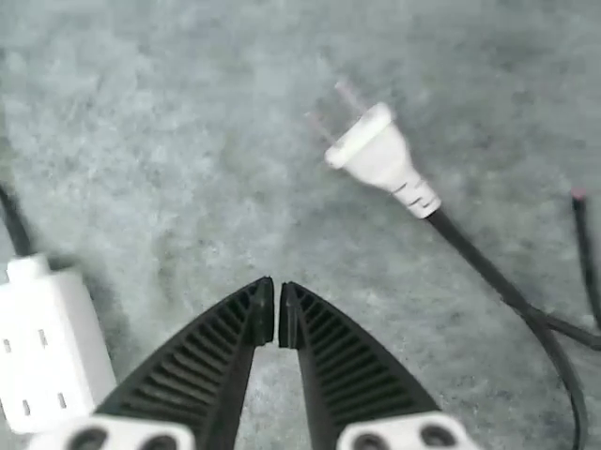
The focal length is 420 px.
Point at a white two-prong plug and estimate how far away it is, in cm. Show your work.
Position in the image: (372, 150)
Edge pixels: (361, 181), (395, 124)
Size in pixels = sqrt((395 - 361)**2 + (181 - 124)**2) = 66 px
Real size ~ 2.1 cm
Distance from the camera = focal length * real size / size in pixels = 420 * 2.1 / 66 = 13.4 cm
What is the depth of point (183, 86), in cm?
14.0
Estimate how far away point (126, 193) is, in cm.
14.5
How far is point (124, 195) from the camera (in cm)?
14.5
